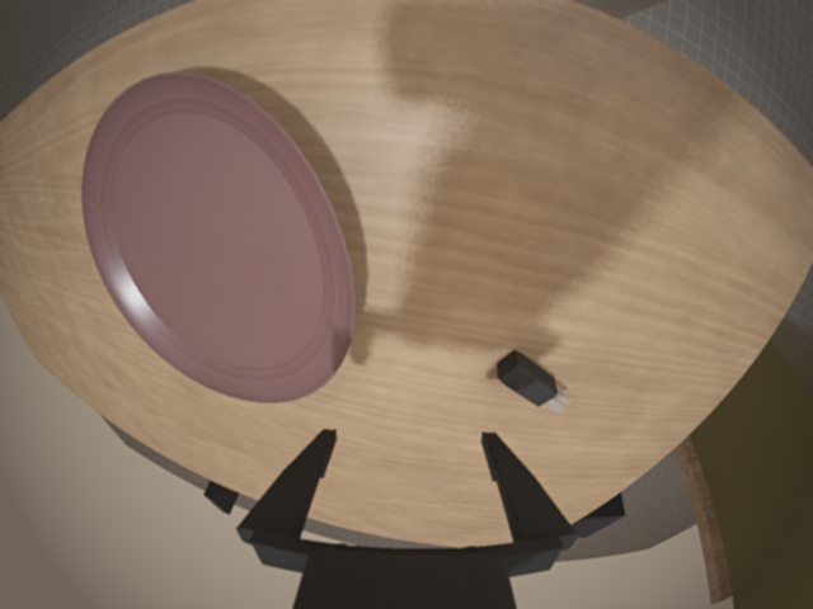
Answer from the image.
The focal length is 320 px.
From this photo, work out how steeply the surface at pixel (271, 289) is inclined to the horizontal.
0°.
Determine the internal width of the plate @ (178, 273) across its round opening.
7.7 inches.
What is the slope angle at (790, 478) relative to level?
90°.
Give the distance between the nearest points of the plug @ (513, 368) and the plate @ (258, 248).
2.9 inches.
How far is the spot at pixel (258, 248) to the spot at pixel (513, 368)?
5.2 inches.
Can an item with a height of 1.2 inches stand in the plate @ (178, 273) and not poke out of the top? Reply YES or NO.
NO.
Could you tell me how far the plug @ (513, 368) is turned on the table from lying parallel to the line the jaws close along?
35°.
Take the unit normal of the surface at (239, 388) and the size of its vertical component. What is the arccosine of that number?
39°.
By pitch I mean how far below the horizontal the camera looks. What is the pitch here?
54°.
